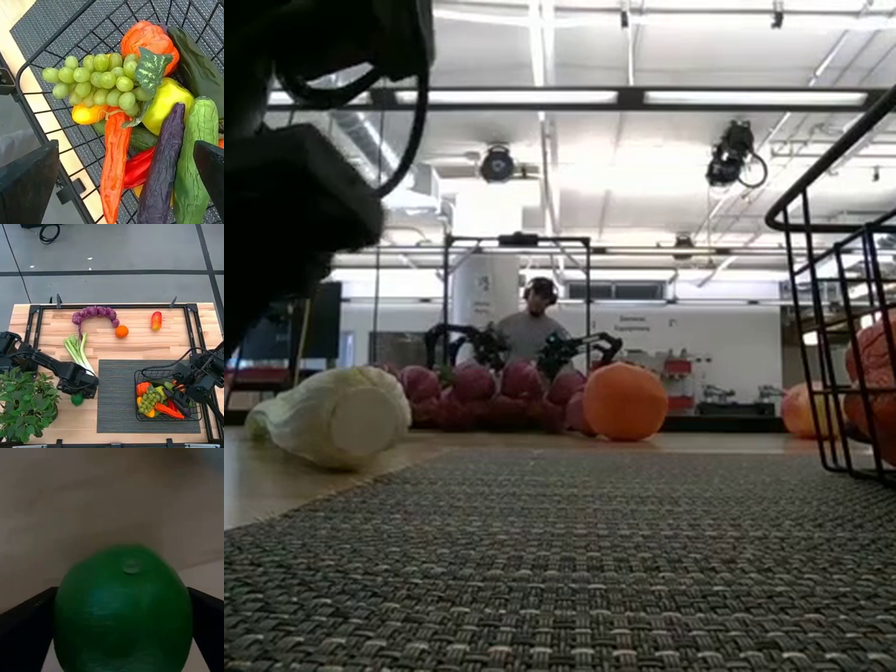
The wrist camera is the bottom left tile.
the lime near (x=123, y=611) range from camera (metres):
0.07
